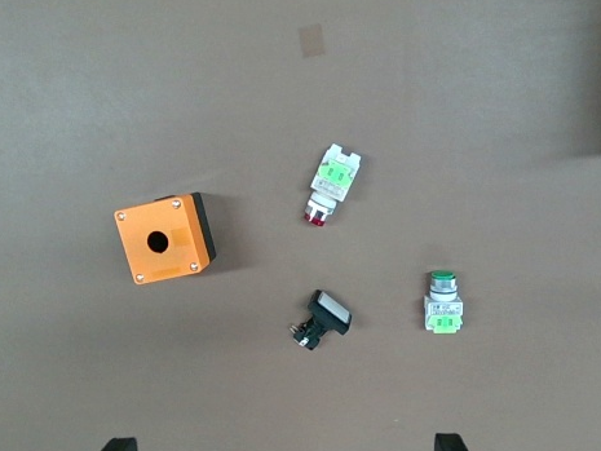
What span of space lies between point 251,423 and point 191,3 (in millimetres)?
470

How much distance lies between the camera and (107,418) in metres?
0.607

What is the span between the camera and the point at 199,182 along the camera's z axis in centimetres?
55.1

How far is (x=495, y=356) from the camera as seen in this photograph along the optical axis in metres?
0.554

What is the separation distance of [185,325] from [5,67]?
334 millimetres

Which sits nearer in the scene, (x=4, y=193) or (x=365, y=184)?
(x=365, y=184)

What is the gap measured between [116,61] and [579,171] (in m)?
0.497

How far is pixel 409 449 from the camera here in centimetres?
58.1

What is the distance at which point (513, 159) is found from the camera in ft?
1.702

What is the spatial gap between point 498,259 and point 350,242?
162mm

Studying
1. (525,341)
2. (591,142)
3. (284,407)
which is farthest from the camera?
(284,407)

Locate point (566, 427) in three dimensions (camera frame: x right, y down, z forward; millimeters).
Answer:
(314, 237, 560)

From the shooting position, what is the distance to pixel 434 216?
1.756 ft

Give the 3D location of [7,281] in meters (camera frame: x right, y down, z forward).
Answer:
(-0.339, 0.065, 0.588)

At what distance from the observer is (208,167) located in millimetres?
548

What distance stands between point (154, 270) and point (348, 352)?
23.3 centimetres

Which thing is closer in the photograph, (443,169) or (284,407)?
(443,169)

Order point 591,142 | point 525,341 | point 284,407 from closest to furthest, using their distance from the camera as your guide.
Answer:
point 591,142 < point 525,341 < point 284,407

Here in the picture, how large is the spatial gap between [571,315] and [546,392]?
9.6 cm

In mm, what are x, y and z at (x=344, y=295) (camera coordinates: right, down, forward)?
(50, 79, 558)

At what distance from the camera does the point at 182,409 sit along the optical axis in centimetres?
59.7

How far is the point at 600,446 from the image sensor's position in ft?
1.838
